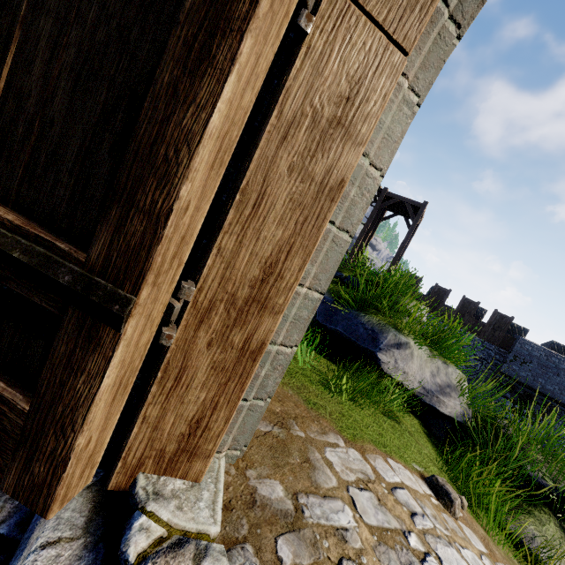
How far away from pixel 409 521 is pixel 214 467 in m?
1.40

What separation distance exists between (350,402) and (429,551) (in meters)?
1.61

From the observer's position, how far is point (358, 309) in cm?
461

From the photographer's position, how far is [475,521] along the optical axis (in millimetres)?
2797

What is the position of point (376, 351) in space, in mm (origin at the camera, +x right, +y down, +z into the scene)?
(1364, 1005, 4098)

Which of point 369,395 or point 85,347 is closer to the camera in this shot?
point 85,347

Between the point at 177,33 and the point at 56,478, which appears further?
the point at 56,478

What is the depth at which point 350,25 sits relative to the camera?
1.04 metres

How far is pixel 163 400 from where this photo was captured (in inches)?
48.4

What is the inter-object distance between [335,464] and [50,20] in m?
2.77

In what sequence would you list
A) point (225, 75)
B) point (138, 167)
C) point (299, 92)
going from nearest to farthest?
point (225, 75)
point (138, 167)
point (299, 92)

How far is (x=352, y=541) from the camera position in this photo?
1548 millimetres

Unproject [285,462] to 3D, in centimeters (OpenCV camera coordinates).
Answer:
(2, 119, 187)

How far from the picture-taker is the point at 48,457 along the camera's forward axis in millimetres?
976

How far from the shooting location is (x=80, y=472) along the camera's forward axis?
1056mm

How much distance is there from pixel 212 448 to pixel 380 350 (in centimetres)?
325

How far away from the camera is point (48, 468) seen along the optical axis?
0.98 metres

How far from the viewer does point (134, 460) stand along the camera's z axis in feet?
4.15

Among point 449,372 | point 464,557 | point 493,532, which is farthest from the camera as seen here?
point 449,372

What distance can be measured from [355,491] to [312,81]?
93.6 inches

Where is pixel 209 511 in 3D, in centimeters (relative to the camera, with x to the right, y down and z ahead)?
(-35, 109, 135)

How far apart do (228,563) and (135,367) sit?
95 centimetres
